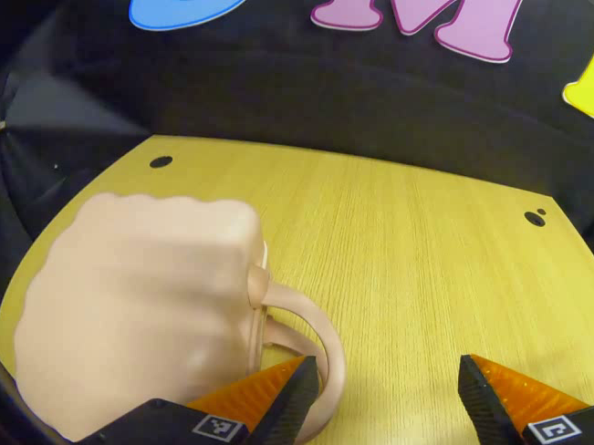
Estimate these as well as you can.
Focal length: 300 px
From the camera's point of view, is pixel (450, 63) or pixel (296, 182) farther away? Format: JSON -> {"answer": "pixel (296, 182)"}
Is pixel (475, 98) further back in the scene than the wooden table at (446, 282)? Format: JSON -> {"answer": true}
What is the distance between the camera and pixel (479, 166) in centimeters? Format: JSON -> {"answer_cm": 57.2}
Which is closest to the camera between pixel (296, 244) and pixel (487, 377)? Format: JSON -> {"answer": "pixel (487, 377)"}
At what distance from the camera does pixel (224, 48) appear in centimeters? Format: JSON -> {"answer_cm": 45.6}
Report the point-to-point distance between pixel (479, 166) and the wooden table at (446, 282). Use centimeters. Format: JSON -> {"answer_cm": 37.5}
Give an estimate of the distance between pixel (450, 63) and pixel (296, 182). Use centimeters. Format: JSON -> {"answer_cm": 38.4}
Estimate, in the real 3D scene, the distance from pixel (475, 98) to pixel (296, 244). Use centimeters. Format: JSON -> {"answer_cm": 45.1}
